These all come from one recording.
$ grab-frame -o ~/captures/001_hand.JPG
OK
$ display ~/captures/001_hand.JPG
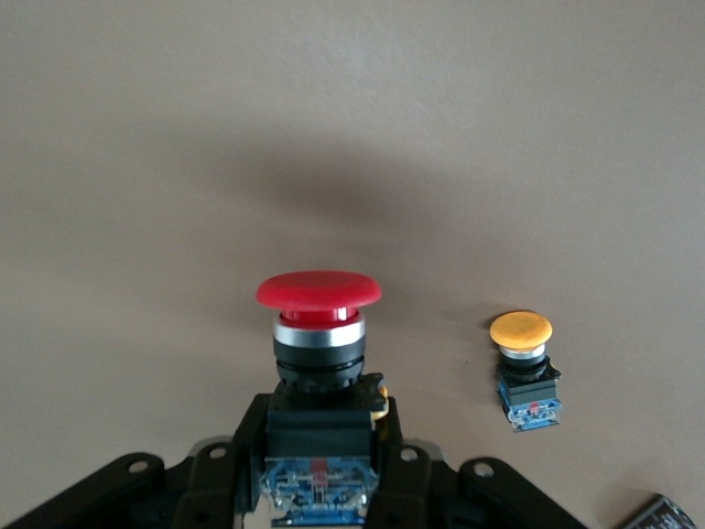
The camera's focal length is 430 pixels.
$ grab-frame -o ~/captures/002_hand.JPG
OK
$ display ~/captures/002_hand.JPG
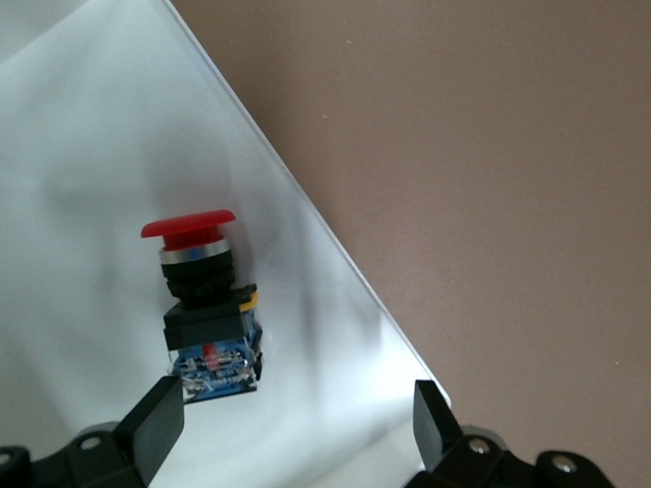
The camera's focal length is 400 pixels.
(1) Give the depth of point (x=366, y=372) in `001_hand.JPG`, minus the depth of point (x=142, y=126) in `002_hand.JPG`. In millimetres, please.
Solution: 132 millimetres
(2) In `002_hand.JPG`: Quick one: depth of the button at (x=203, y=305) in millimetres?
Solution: approx. 167 millimetres
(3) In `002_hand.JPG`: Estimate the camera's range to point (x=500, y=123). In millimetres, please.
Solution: approx. 324 millimetres
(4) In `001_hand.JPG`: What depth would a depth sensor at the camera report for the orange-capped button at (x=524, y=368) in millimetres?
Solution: approx. 283 millimetres
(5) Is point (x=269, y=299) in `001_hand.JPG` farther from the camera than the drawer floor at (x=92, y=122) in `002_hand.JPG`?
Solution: no
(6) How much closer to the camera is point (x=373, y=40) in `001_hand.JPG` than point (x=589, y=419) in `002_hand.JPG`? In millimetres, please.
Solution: 108 millimetres
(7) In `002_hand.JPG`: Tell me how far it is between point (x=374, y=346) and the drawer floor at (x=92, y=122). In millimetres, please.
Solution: approx. 171 millimetres
